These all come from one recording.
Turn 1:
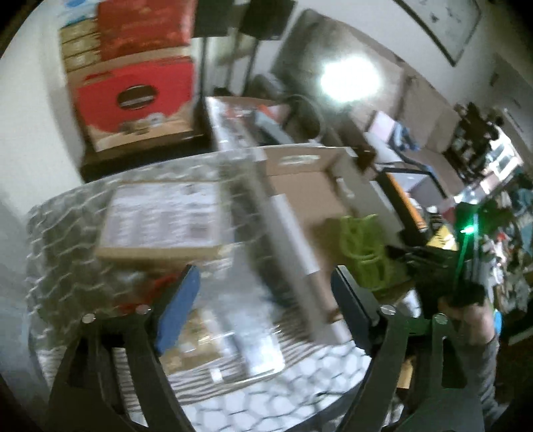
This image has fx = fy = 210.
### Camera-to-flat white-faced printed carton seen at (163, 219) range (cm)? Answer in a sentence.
The flat white-faced printed carton seen at (163, 219) appears at a camera distance of 17.9 centimetres.

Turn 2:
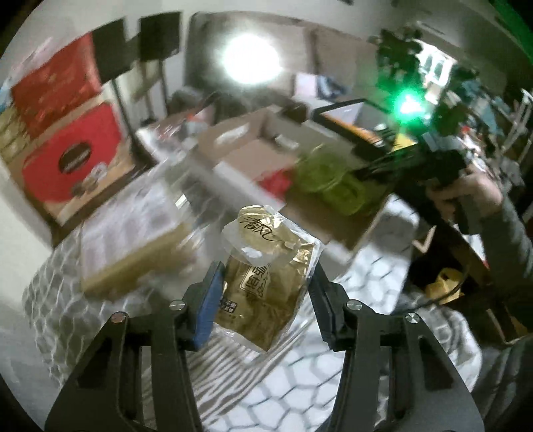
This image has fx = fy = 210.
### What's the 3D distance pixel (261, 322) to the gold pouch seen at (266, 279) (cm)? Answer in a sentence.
distance from pixel (261, 322) to the gold pouch seen at (266, 279) is roughly 2.8 centimetres

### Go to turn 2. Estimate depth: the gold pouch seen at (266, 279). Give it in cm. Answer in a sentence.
The distance from the camera to the gold pouch seen at (266, 279) comes out to 10.8 centimetres.

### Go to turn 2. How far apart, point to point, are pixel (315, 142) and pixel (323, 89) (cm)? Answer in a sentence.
The direct distance between pixel (315, 142) and pixel (323, 89) works out to 92.8 centimetres.

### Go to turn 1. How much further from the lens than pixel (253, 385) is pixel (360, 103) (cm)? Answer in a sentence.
The depth offset of pixel (360, 103) relative to pixel (253, 385) is 62.4 centimetres.

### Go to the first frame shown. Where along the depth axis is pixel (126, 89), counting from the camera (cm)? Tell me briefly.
The image puts pixel (126, 89) at a depth of 35.9 centimetres.

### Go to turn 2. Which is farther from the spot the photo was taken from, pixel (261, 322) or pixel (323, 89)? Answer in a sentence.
Out of pixel (261, 322) and pixel (323, 89), the one further from the camera is pixel (323, 89).

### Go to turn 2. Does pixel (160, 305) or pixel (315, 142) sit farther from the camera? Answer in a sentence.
Comparing pixel (315, 142) and pixel (160, 305), the more distant object is pixel (315, 142).

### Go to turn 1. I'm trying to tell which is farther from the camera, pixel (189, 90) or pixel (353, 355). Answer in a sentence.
Measured from the camera, the farther of pixel (189, 90) and pixel (353, 355) is pixel (189, 90).

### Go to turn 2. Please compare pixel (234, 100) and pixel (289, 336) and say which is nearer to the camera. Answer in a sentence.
Comparing pixel (234, 100) and pixel (289, 336), the smaller distance from the camera belongs to pixel (289, 336).

